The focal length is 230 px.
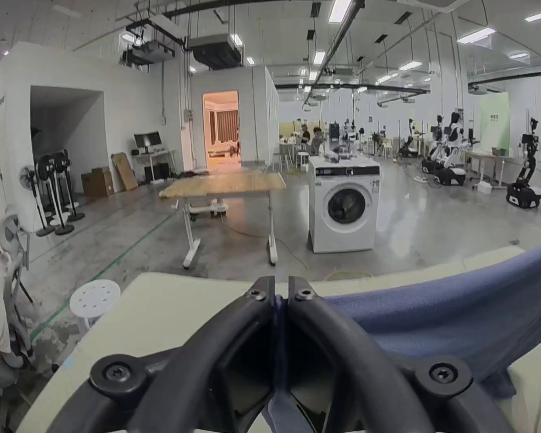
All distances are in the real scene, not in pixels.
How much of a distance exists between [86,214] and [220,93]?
5.01m

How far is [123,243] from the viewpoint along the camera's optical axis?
2.38 meters

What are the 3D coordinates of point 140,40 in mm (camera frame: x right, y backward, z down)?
(-3208, -3754, -3992)

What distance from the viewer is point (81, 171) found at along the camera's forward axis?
13.930ft

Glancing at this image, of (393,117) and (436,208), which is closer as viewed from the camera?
(436,208)

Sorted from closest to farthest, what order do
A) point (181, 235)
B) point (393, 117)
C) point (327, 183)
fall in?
1. point (327, 183)
2. point (181, 235)
3. point (393, 117)

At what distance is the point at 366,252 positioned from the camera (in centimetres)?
209.7

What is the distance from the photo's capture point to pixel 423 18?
172.42 inches

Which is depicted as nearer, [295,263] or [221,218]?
[295,263]

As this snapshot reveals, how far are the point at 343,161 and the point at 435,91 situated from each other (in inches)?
243.33

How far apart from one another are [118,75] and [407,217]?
651.1cm

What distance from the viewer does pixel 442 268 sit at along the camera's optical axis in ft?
2.70

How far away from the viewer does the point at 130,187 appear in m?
4.65

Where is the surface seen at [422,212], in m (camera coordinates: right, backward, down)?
(2.153, -2.820, 0.019)

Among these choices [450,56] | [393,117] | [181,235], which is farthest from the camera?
[393,117]

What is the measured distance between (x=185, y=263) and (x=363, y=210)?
5.434 feet

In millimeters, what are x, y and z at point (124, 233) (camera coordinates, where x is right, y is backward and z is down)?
(-1884, -2623, 283)

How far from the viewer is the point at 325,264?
1.97 meters

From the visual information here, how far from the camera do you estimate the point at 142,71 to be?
15.561ft

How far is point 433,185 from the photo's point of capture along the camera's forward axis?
4.09 m

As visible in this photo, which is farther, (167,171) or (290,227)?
(167,171)

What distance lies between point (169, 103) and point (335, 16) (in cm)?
484.9

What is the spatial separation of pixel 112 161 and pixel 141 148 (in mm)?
976
